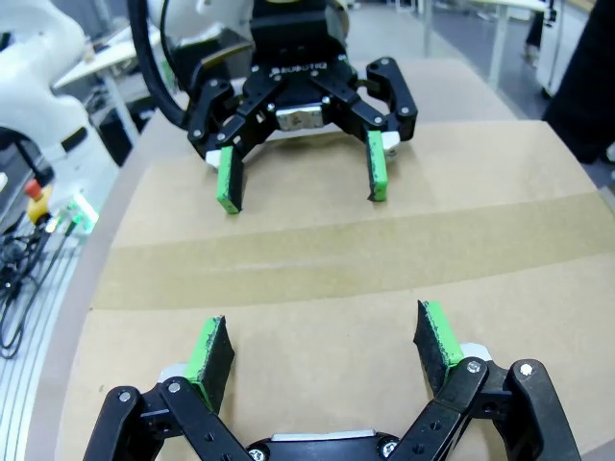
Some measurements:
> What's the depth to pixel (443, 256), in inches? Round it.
7 in
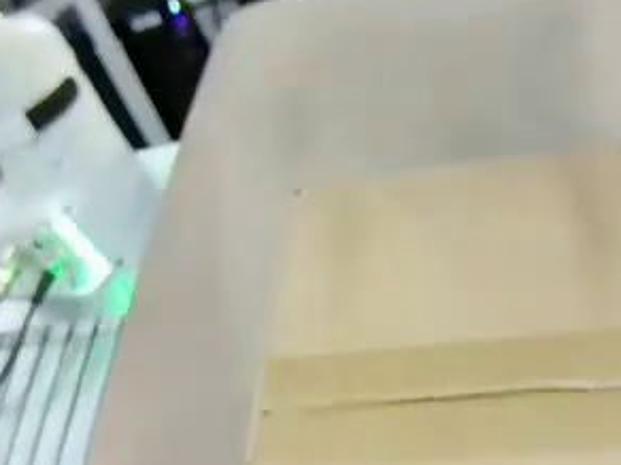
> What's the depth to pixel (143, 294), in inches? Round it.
20 in
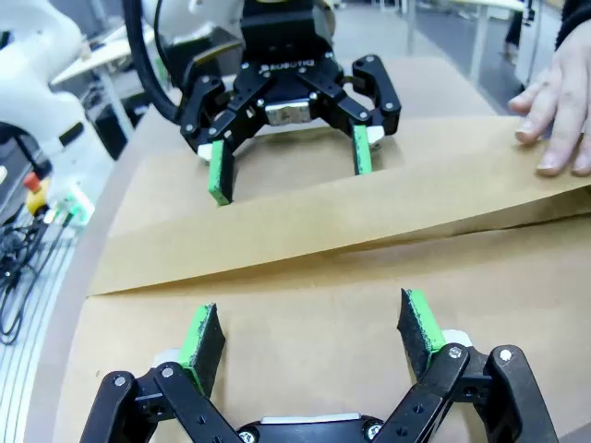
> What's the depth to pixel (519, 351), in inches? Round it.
3 in
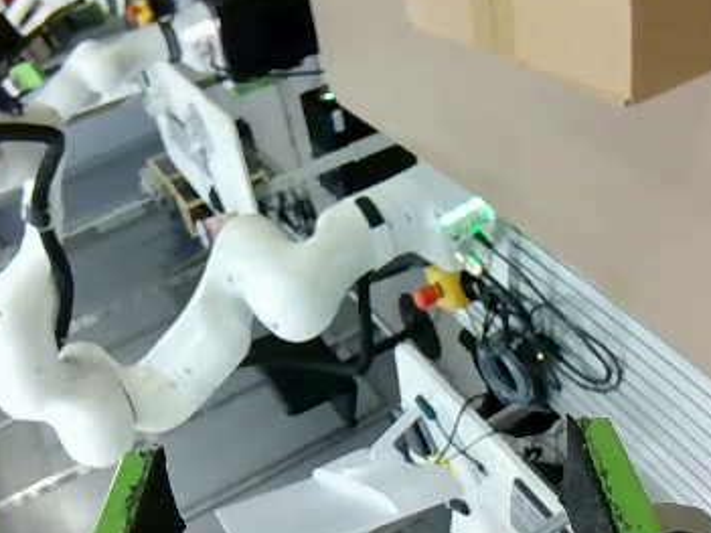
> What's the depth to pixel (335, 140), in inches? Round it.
93 in
